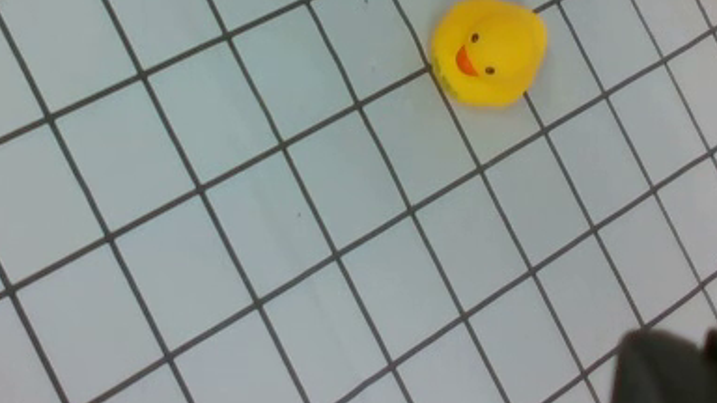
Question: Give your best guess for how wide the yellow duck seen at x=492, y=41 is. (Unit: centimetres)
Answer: 4.3 centimetres.

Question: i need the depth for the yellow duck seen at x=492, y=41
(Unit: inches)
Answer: 17.7 inches.

